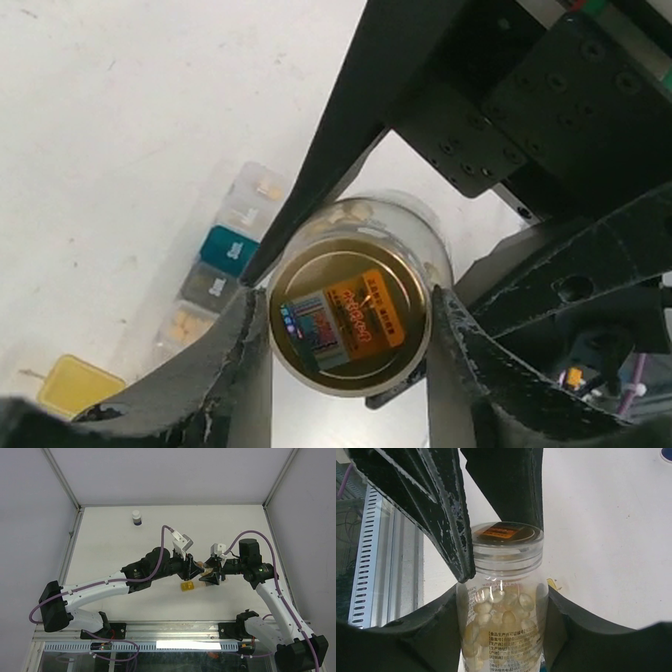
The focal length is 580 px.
Forward distance along the gripper's axis, fingertips to the containers @ (224, 258)? Measure in cm.
=> 14.6
How far do I shift left or right to line up with the containers @ (224, 258)? Measure in cm. Count right as positive.
=> -8.8
